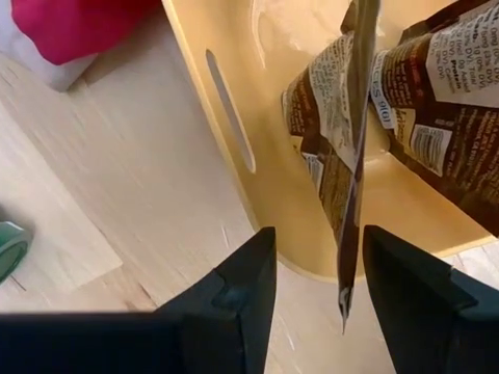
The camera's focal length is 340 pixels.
Input: Which way in the onboard image, up or down, gets the tool pointing at the brown foil packet at (494, 88)?
Output: up
Input: how far till the fingertips are even with the yellow bin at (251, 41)
[centimeters] Number only.
Output: 8.9
Input: Q: in the tool frame, how should the end effector translate to align with the yellow bin? [centimeters]
Output: 2.8 to the left and 6.5 up
Input: Is the gripper more to the left than the brown foil packet at (494, 88) is?
Output: yes
Input: please estimate depth for the brown foil packet at (494, 88)
[centimeters] Number only.
Output: 11.0
